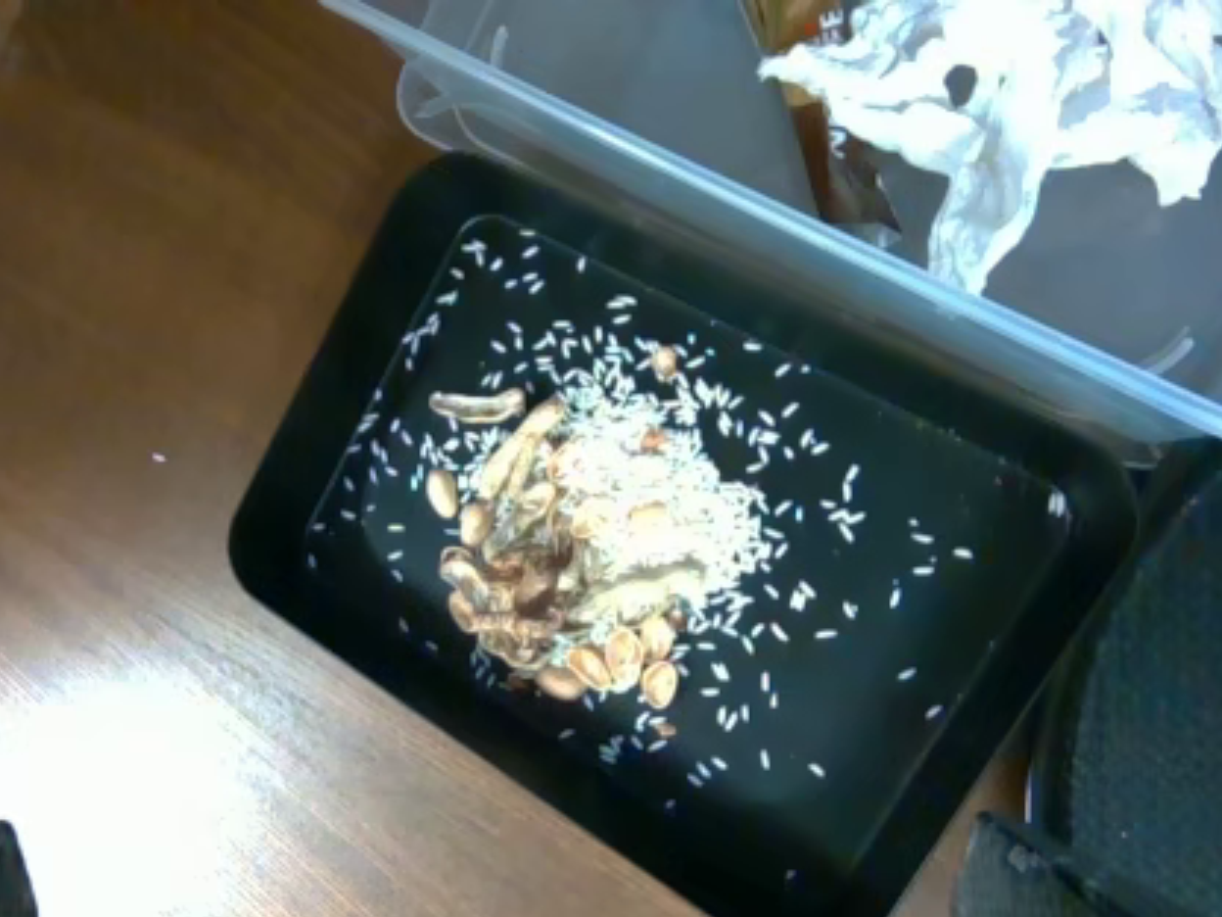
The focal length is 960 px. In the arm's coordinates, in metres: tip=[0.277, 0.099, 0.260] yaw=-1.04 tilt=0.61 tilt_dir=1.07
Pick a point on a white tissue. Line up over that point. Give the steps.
White tissue: pixel (1103, 72)
Spot straight below the gripper: (746, 665)
Offset right in the image ~ 0.109 m
Offset up in the image ~ 0.181 m
Image right, in the arm's axes = (cos(yaw), sin(yaw)) = (cos(-1.04), sin(-1.04)) = (0.506, -0.862)
Image up, in the arm's axes = (-sin(yaw), cos(yaw)) = (0.862, 0.506)
Move = offset right * image right + offset up * image up = 0.109 * (0.506, -0.862) + 0.181 * (0.862, 0.506) = (0.211, -0.002) m
Target = tip + move = (0.277, 0.099) + (0.211, -0.002) = (0.488, 0.097) m
Distance to move = sqrt(0.211**2 + (-0.002)**2) = 0.211 m
Lined up before the move (within 0.02 m)? 0.211 >= 0.02, so no
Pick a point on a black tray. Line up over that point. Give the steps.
Black tray: pixel (788, 842)
Spot straight below the gripper: (746, 665)
Offset right in the image ~ 0.014 m
Offset up in the image ~ -0.063 m
Image right, in the arm's axes = (cos(yaw), sin(yaw)) = (cos(-1.04), sin(-1.04)) = (0.506, -0.862)
Image up, in the arm's axes = (-sin(yaw), cos(yaw)) = (0.862, 0.506)
Move = offset right * image right + offset up * image up = 0.014 * (0.506, -0.862) + (-0.063) * (0.862, 0.506) = (-0.047, -0.044) m
Target = tip + move = (0.277, 0.099) + (-0.047, -0.044) = (0.230, 0.055) m
Distance to move = sqrt((-0.047)**2 + (-0.044)**2) = 0.064 m
Lined up before the move (within 0.02 m)? 0.064 >= 0.02, so no
